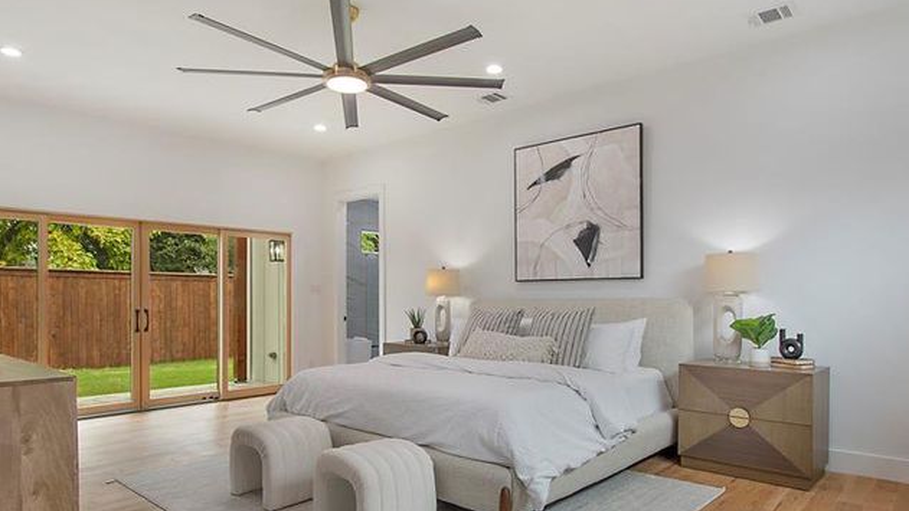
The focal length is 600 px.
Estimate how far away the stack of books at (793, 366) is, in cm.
374.0
